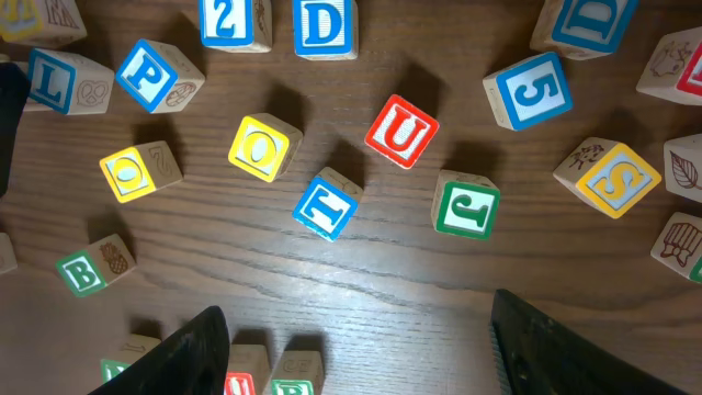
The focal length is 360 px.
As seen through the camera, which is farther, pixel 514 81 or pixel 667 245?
pixel 667 245

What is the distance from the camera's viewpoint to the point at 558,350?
6.5cm

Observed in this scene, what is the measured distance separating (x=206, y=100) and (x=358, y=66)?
10.0 centimetres

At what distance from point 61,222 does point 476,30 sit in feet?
1.06

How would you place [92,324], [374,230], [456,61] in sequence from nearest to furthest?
[456,61], [374,230], [92,324]

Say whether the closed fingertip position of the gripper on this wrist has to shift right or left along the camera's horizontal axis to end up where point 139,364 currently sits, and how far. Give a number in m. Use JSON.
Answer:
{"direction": "left", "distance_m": 0.038}

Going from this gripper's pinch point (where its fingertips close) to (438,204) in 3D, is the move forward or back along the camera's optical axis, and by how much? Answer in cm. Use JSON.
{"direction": "forward", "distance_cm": 10.6}

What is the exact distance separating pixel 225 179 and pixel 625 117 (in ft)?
0.81

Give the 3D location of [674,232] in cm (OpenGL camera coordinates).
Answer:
(18.8, -2.1, -20.3)

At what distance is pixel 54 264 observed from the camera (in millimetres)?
285

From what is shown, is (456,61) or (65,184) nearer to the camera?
(456,61)

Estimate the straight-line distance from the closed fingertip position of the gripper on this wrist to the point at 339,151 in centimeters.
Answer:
14.6

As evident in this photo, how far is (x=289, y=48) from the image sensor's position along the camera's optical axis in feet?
0.70

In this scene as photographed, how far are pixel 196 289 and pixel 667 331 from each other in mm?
324

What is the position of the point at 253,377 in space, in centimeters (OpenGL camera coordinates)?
(-6.7, -13.0, -25.2)

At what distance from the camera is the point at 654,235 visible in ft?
0.70

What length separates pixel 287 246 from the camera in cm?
25.0

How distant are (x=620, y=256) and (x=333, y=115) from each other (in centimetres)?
19.8

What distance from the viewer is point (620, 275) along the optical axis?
8.74 inches

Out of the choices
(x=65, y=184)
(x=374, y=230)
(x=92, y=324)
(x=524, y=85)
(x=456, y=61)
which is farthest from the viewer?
(x=92, y=324)

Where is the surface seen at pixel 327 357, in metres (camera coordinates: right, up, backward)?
(-0.015, -0.123, -0.271)

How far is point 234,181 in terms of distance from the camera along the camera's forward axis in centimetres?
24.3

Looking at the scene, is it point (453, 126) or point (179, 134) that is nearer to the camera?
point (453, 126)

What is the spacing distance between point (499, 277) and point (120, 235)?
276 millimetres

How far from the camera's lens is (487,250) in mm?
230

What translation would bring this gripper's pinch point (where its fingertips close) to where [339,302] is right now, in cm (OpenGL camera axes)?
(-0.6, -4.2, -16.2)

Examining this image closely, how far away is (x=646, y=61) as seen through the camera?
0.19m
